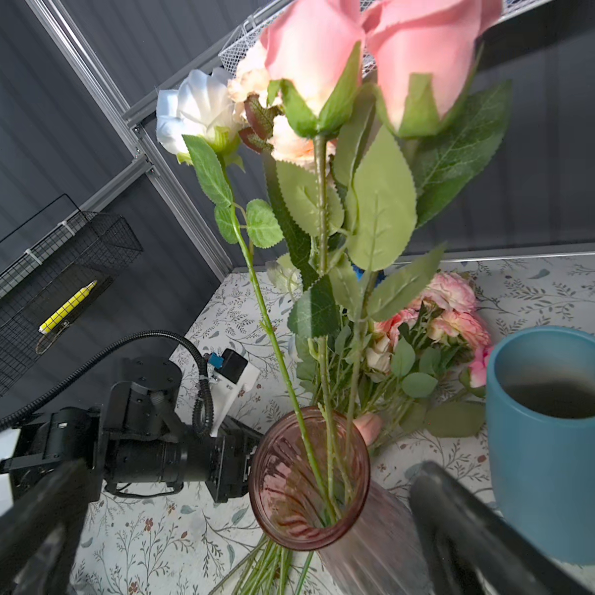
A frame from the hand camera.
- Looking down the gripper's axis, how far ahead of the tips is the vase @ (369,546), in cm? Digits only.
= 9.6
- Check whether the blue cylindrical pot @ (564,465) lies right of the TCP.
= Yes
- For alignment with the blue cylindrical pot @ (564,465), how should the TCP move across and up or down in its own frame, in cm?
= right 19.8, then down 10.1
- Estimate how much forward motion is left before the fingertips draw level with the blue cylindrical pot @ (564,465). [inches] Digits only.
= 3.3
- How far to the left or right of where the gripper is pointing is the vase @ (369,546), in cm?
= right 9.3
